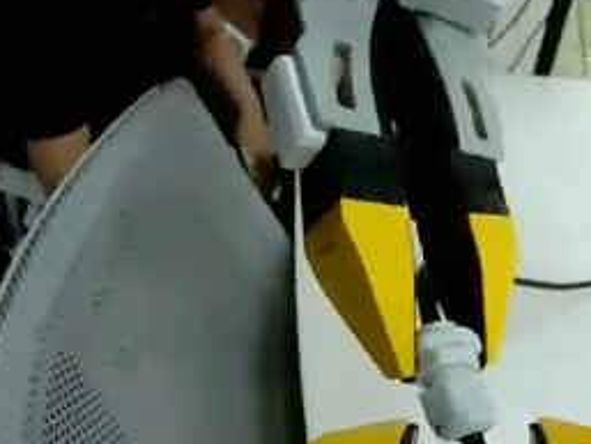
> Which of these is closer to the viewer: the point at (141, 440) or the point at (339, 90)?
the point at (339, 90)
> How much farther than the point at (60, 277) is the point at (169, 408) from the camera (centimeters)? A rough figure will do. Say it as you would aloud.
three centimetres
> What's the range from the camera to the point at (507, 440) (centimeters)? A rough figure will do. Say it as you would aloud.
twenty-seven centimetres
